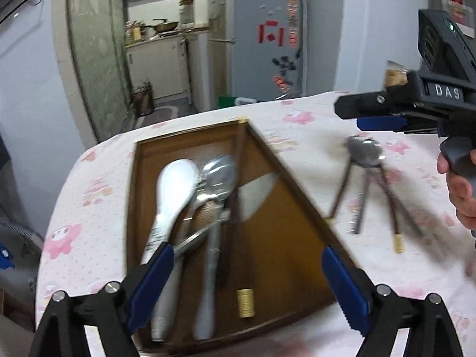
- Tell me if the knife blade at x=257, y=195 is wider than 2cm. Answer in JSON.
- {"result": true}
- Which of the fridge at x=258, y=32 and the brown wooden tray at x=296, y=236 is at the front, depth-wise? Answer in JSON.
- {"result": "brown wooden tray"}
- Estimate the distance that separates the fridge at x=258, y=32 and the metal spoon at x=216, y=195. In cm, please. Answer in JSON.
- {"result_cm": 91.7}
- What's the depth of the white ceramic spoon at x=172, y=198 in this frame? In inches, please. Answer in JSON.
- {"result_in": 8.0}
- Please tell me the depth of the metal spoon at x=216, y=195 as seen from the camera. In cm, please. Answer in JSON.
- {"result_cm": 21.2}
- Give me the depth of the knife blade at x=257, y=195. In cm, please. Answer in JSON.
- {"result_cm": 22.3}
